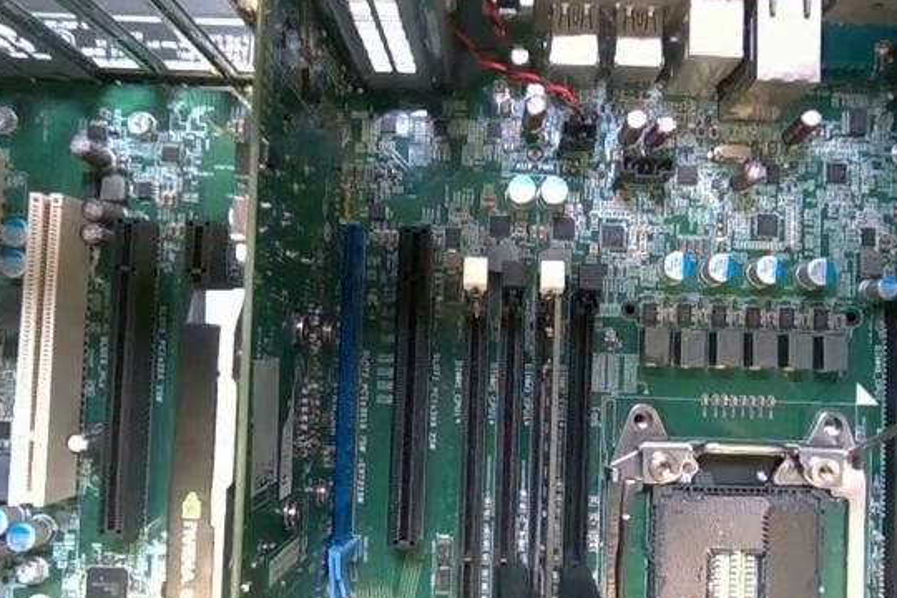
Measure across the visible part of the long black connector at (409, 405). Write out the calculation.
Real span ≈ 9.1 cm
Edges: (405, 549), (416, 227)
Span in the image = √((416 − 405)² + (549 − 227)²) = 322 px
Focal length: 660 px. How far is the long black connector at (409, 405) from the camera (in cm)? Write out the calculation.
Distance = focal length × real span / span in the image = 660 × 9.1 / 322 = 18.7 cm
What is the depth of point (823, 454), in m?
0.188
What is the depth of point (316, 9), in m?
0.148
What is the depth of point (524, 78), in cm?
17.9
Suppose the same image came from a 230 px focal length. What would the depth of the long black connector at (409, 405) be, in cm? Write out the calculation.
Distance = focal length × real span / span in the image = 230 × 9.1 / 322 = 6.5 cm
